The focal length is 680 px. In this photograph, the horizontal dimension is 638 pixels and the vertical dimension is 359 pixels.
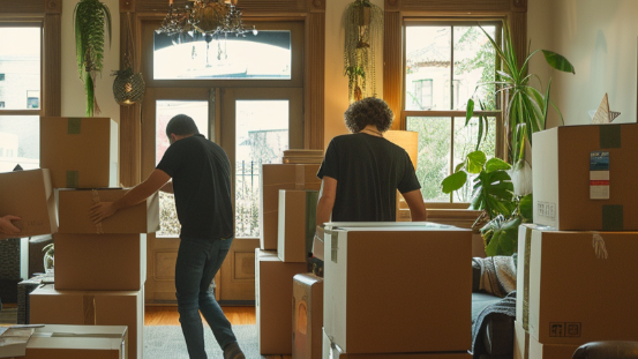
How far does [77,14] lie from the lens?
17.6 ft

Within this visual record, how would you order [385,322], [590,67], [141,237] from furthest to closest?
[590,67] → [141,237] → [385,322]

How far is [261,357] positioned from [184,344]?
23.4 inches

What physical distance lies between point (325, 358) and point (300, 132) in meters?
3.44

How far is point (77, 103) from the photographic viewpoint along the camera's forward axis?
220 inches

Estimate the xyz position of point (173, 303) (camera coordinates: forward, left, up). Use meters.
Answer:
(5.64, 1.24, -1.06)

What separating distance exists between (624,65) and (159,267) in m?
3.79

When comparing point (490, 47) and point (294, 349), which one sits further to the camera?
point (490, 47)

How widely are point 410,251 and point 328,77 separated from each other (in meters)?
3.68

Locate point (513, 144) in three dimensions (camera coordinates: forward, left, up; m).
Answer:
(5.44, -1.46, 0.26)

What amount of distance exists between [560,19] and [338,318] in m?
4.42

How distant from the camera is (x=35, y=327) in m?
2.62

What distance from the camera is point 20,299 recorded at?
12.4 ft

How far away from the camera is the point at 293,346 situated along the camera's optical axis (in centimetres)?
381

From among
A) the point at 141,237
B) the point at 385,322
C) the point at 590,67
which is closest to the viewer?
the point at 385,322

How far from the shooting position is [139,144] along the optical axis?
18.5ft

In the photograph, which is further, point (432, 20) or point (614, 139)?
point (432, 20)

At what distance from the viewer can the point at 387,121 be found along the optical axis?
3.48 metres

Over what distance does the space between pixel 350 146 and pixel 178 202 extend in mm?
878

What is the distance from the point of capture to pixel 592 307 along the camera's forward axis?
2555mm

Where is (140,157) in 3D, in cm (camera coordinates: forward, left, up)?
(566, 153, 19)

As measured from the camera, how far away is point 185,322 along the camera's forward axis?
10.7 ft

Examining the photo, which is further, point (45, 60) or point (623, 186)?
point (45, 60)
